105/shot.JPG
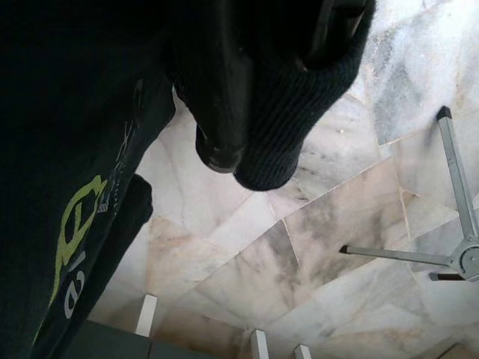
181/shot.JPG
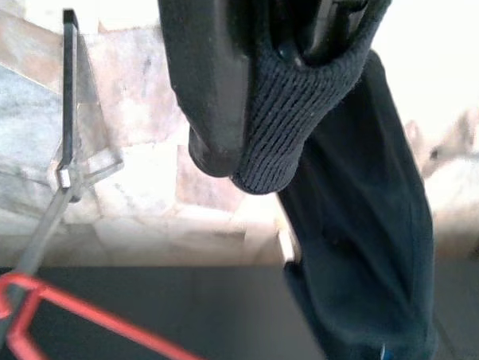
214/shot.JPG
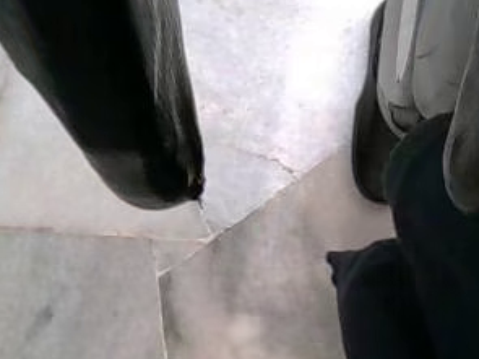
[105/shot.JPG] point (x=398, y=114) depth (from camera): 73 cm
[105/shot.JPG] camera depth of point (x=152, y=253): 83 cm
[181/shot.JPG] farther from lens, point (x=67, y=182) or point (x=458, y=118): point (x=458, y=118)
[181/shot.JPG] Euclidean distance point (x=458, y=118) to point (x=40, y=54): 118 cm
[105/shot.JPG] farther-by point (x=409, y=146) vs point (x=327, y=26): 70 cm
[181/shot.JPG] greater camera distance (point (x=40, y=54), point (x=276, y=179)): point (x=40, y=54)
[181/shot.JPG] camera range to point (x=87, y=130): 88 cm
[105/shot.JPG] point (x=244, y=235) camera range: 84 cm
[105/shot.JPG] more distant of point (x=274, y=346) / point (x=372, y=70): point (x=274, y=346)
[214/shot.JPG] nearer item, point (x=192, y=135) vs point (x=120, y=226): point (x=192, y=135)
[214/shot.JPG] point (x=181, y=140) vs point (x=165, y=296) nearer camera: point (x=181, y=140)
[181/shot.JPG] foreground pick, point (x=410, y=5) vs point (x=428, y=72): point (x=410, y=5)
